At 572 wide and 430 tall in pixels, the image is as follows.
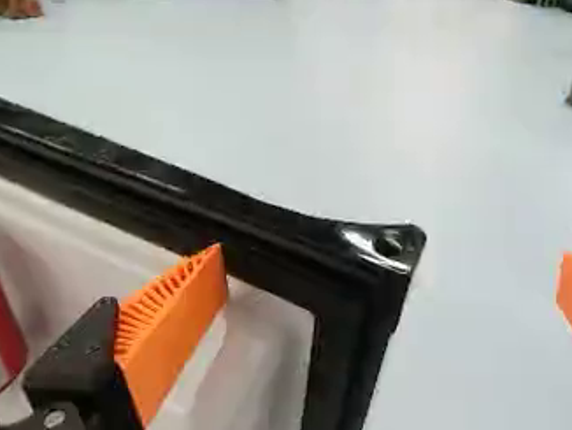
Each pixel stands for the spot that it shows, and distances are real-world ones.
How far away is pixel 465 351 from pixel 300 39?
2.648 metres

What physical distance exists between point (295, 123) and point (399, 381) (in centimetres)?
133.1

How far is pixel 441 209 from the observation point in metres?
1.510

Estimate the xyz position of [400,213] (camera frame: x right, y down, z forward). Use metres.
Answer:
(0.412, -0.001, 1.484)

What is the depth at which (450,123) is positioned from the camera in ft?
6.940

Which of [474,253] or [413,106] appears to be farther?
[413,106]

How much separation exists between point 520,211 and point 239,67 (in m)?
1.797

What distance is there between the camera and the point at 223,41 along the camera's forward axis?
2882 millimetres

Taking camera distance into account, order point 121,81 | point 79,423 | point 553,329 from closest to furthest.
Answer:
point 79,423 → point 553,329 → point 121,81

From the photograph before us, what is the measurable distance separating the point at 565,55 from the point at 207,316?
4.612 m

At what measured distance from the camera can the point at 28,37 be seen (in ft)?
8.692

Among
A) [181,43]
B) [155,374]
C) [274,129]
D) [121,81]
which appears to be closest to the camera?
[155,374]

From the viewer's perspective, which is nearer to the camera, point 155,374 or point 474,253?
point 155,374

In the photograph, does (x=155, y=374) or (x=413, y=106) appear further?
(x=413, y=106)

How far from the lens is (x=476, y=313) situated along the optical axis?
1.127m

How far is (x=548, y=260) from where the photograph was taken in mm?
1287

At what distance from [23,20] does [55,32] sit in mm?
322

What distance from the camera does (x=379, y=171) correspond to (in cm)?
170.5

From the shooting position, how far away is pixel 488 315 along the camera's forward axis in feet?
3.677

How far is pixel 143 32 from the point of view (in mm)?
2904

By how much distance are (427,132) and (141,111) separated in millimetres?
1321

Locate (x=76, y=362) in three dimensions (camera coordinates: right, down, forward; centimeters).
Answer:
(-5.1, 3.6, 12.8)

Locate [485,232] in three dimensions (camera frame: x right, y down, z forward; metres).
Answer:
(0.704, 0.073, 1.402)
